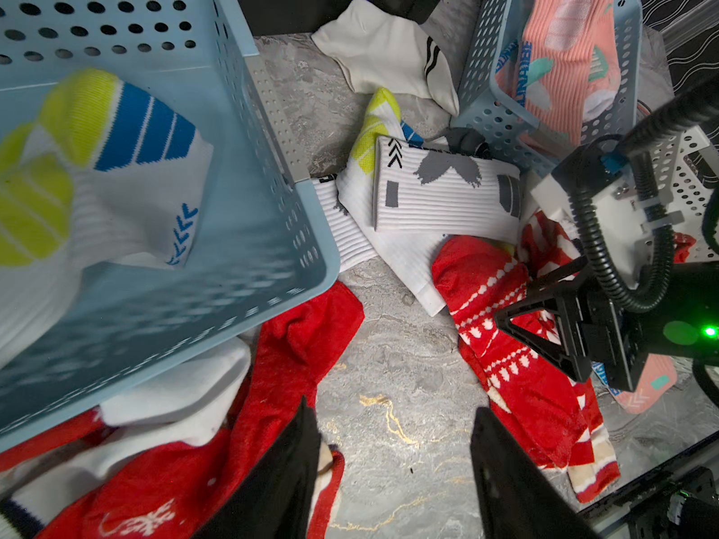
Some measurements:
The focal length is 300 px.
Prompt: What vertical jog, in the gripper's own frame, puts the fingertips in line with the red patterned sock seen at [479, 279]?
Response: down 5.5 centimetres

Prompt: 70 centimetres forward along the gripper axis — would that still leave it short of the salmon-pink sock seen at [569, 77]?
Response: no

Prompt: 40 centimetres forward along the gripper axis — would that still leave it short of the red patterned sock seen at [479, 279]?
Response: no

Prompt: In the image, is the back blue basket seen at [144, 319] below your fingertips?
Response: no

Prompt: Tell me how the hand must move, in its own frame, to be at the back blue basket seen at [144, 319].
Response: left 17.7 centimetres, down 4.5 centimetres, forward 10.7 centimetres

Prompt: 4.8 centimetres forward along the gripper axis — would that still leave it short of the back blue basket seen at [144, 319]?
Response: yes

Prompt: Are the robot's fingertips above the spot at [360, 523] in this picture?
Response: yes

